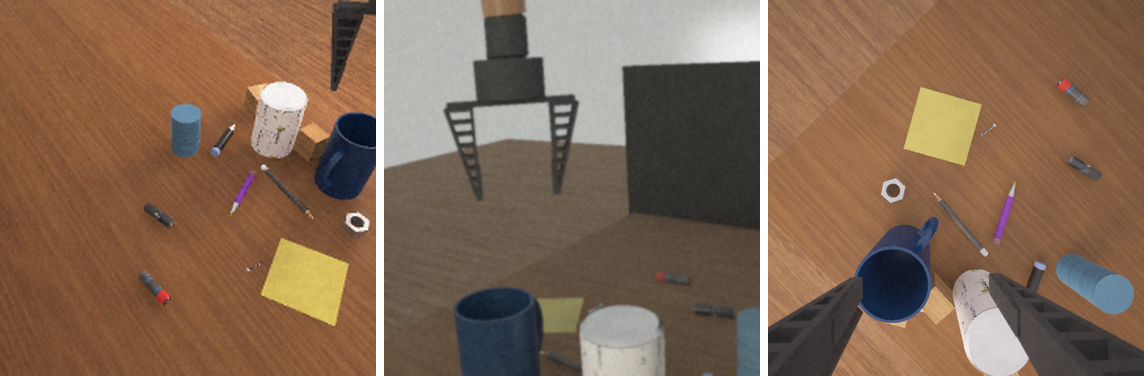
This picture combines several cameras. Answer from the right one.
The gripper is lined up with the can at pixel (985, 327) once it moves 6.2 cm to the right and 9.0 cm down.
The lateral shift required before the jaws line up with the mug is 4.1 cm to the left.
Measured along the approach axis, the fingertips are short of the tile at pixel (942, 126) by 20.1 cm.
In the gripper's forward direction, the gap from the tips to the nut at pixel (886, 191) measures 19.4 cm.
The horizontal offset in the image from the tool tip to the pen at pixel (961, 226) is 5.6 cm to the right.
